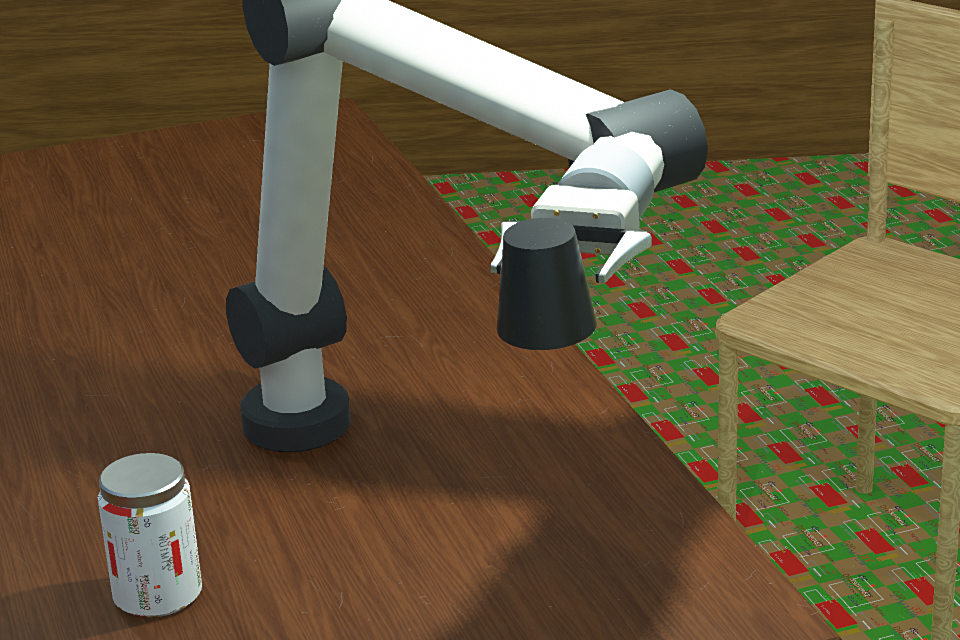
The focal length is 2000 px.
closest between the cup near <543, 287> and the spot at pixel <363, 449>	cup near <543, 287>
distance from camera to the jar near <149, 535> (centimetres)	176
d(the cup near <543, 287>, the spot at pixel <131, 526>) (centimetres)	46
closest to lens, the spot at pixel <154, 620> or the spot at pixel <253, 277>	spot at pixel <154, 620>
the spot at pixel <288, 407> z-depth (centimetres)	206
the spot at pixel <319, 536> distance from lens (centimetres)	192
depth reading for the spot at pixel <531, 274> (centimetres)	155
